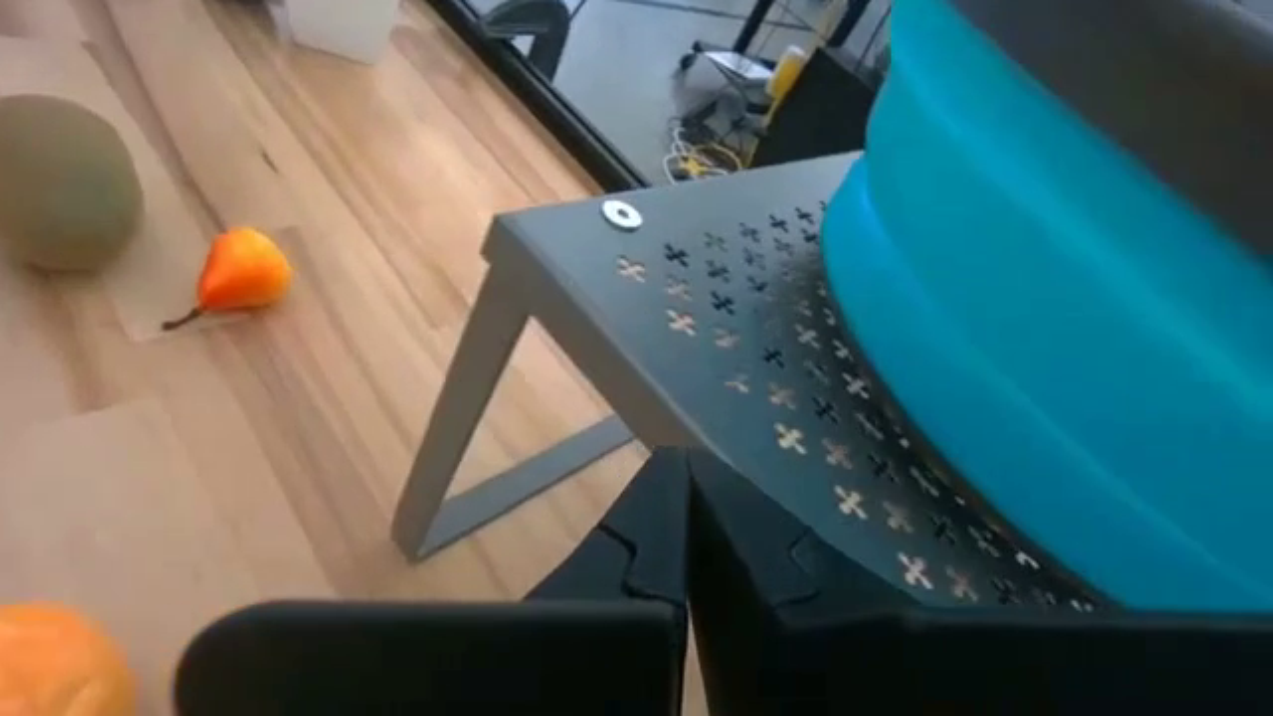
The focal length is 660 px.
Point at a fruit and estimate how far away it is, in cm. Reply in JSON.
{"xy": [72, 201], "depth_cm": 23.0}
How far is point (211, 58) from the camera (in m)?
0.37
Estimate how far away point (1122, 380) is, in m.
0.10
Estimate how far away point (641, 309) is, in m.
0.13
